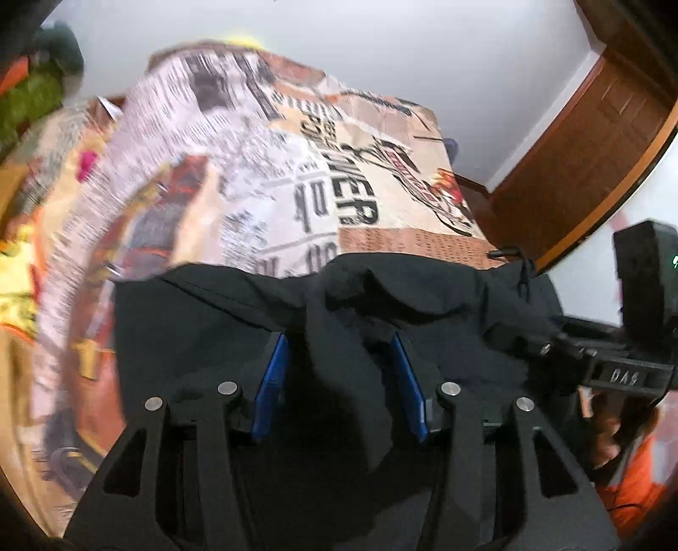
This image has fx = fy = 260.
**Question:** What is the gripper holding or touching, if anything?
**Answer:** Its jaws are around the black fabric, but they don't appear to be clamped on it.

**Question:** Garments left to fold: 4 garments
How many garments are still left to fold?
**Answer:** 4 garments

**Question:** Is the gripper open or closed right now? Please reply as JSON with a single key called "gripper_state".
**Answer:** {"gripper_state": "open"}

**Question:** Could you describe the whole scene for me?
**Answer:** A black gripper with blue inner pads reaches toward a piece of black fabric spread over a surface covered in newspaper-style printed cloth. On the right there is another black device marked "DAS", with a hand and something orange near it. A pale wall and a brown wooden door are in the background.

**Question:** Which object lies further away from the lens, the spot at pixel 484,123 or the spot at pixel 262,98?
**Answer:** The spot at pixel 484,123.

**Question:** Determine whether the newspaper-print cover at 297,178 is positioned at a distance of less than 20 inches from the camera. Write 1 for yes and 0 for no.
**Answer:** 1

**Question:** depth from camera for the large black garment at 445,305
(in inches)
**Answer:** Roughly 5.7 inches.

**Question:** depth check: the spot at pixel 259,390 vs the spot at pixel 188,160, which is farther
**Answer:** The spot at pixel 188,160.

